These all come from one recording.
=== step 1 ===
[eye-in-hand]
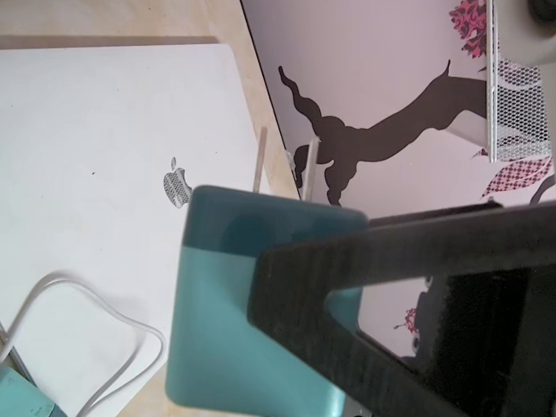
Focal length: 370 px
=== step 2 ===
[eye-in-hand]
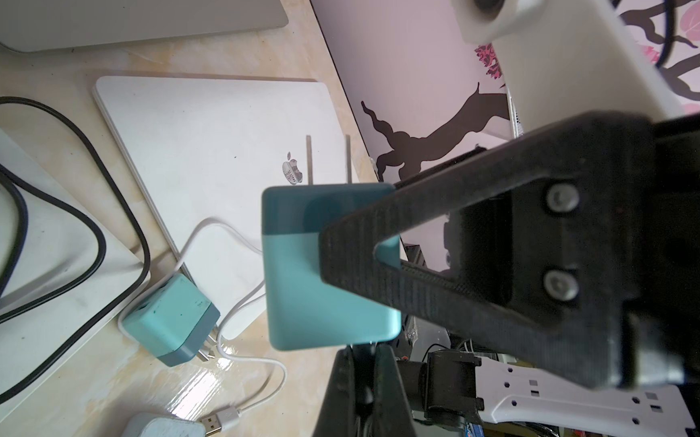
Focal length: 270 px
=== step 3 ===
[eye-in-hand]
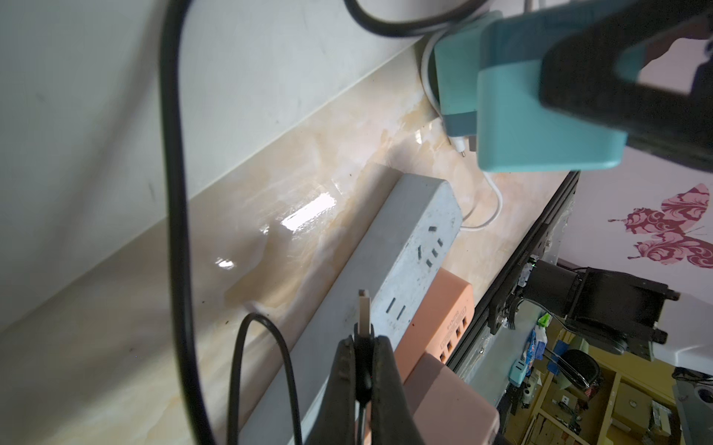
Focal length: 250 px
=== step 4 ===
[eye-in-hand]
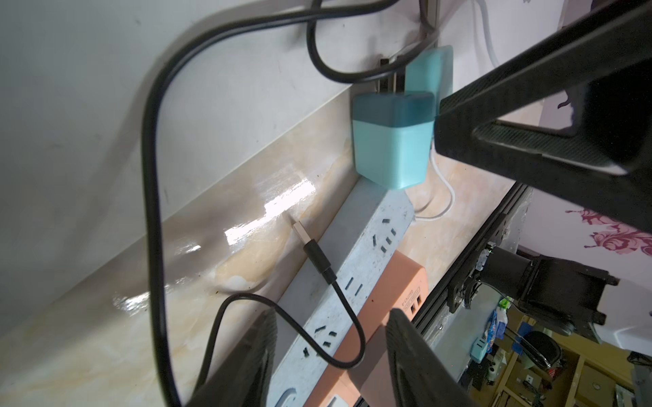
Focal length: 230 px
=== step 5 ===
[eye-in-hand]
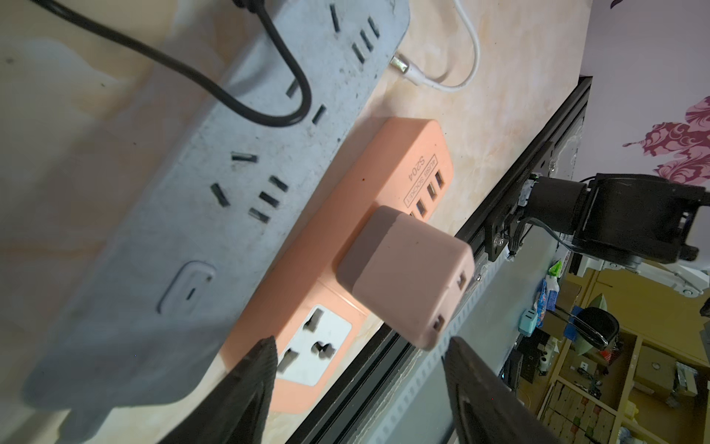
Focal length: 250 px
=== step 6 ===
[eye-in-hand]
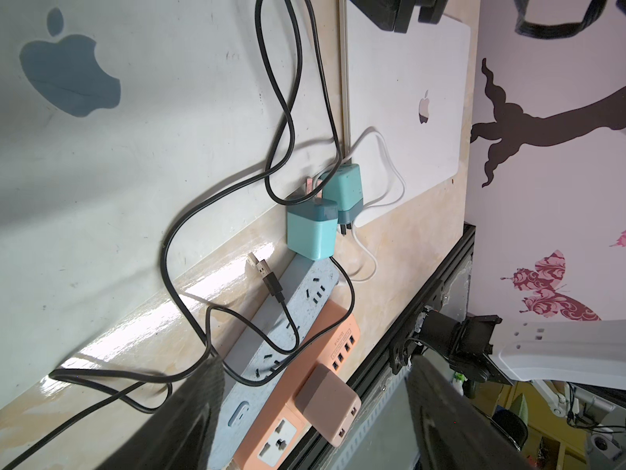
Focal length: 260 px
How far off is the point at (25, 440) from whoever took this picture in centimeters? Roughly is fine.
14
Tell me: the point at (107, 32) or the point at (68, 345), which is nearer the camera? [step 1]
point at (68, 345)
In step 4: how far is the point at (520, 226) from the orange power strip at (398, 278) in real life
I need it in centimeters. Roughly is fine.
59
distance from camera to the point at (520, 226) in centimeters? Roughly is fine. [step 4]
58
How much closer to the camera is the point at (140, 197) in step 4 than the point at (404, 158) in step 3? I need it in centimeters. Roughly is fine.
7
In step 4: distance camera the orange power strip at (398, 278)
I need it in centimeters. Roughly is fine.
19
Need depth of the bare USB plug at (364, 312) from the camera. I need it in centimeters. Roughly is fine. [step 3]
9
